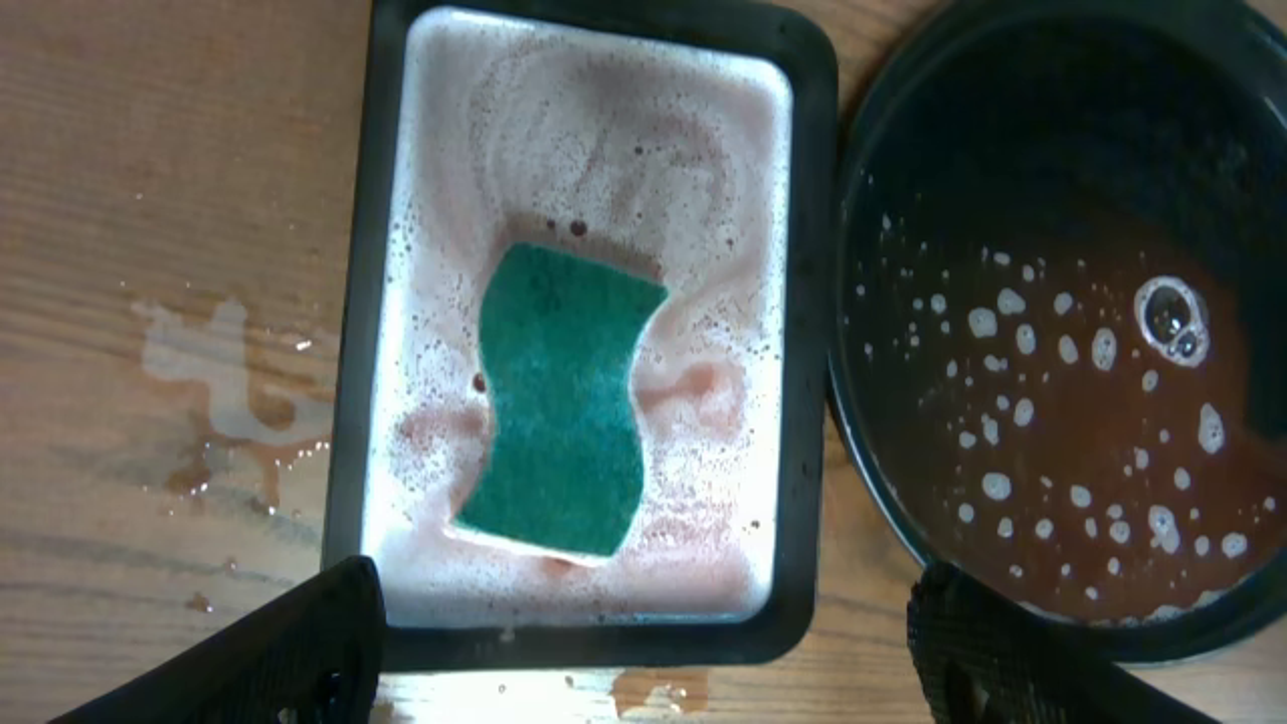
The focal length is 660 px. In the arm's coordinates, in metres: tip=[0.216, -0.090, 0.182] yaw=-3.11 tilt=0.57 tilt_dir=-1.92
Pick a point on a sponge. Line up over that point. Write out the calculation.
Sponge: at (564, 403)
Going straight down, the gripper lands at: (545, 472)
Error right in the picture ≈ 0.007 m
Error up in the picture ≈ 0.029 m
Picture right, in the arm's axes = (cos(yaw), sin(yaw)) = (cos(-3.11), sin(-3.11)) = (-1.000, -0.032)
Picture up, in the arm's axes = (-sin(yaw), cos(yaw)) = (0.032, -1.000)
Move = error right × picture right + error up × picture up = 0.007 × (-1.000, -0.032) + 0.029 × (0.032, -1.000) = (-0.006, -0.029) m
Goal = tip + move = (0.216, -0.090) + (-0.006, -0.029) = (0.210, -0.119) m
Distance to move = √((-0.006)² + (-0.029)²) = 0.030 m
Lined up to begin with (within 0.02 m)? 0.030 ≥ 0.02, so no
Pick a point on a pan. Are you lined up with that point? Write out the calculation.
Pan: at (807, 363)
Going straight down, the gripper lands at: (545, 472)
Error right in the picture ≈ 0.118 m
Error up in the picture ≈ 0.048 m
Picture right, in the arm's axes = (cos(yaw), sin(yaw)) = (cos(-3.11), sin(-3.11)) = (-1.000, -0.032)
Picture up, in the arm's axes = (-sin(yaw), cos(yaw)) = (0.032, -1.000)
Move = error right × picture right + error up × picture up = 0.118 × (-1.000, -0.032) + 0.048 × (0.032, -1.000) = (-0.116, -0.052) m
Goal = tip + move = (0.216, -0.090) + (-0.116, -0.052) = (0.100, -0.142) m
Distance to move = √((-0.116)² + (-0.052)²) = 0.127 m
Lined up (within 0.02 m)? 0.127 ≥ 0.02, so no
